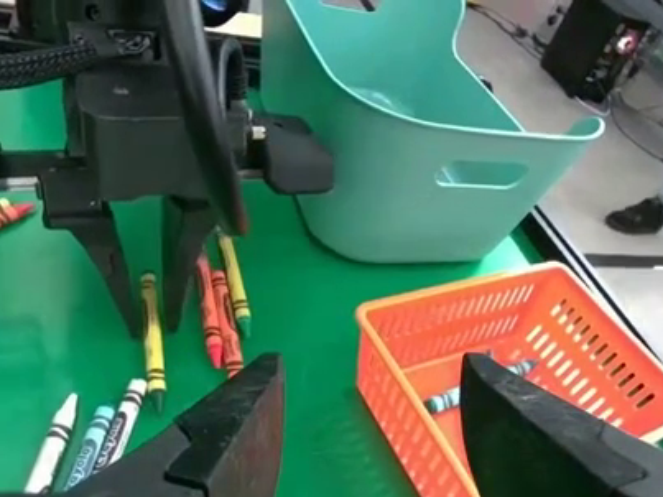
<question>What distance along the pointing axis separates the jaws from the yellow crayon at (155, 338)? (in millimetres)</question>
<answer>151</answer>
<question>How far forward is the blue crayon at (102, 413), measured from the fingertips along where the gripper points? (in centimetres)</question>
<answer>11.0</answer>
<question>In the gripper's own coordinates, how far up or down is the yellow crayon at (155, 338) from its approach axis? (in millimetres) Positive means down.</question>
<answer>62</answer>
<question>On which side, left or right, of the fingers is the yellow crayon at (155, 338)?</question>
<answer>left</answer>
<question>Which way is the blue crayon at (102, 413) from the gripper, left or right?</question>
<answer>left</answer>
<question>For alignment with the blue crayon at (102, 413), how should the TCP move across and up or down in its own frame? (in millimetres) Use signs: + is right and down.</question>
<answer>-115, 80</answer>
